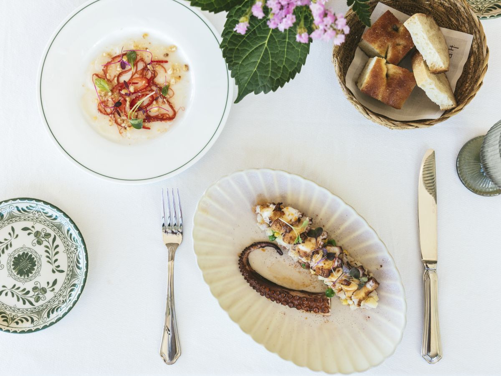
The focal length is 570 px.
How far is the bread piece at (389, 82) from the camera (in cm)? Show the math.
Edge pixels: (362, 70), (410, 94)
Physical size across the line of sight ≈ 5.8 cm
Size in pixels = sqrt((410 - 362)^2 + (94 - 70)^2) = 54 px
Distance = focal length * physical size / size in pixels = 570 * 5.8 / 54 = 61.2 cm
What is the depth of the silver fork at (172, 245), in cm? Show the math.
Edge pixels: (172, 188), (170, 364)
Physical size across the line of sight ≈ 20.2 cm
Size in pixels = sqrt((172 - 170)^2 + (364 - 188)^2) = 176 px
Distance = focal length * physical size / size in pixels = 570 * 20.2 / 176 = 65.4 cm
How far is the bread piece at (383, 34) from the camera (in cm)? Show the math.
Edge pixels: (369, 56), (402, 23)
Physical size across the line of sight ≈ 5.0 cm
Size in pixels = sqrt((402 - 369)^2 + (56 - 23)^2) = 47 px
Distance = focal length * physical size / size in pixels = 570 * 5.0 / 47 = 60.6 cm
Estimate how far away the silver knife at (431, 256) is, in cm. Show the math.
Edge pixels: (426, 152), (431, 363)
Physical size across the line of sight ≈ 24.5 cm
Size in pixels = sqrt((431 - 426)^2 + (363 - 152)^2) = 211 px
Distance = focal length * physical size / size in pixels = 570 * 24.5 / 211 = 66.2 cm
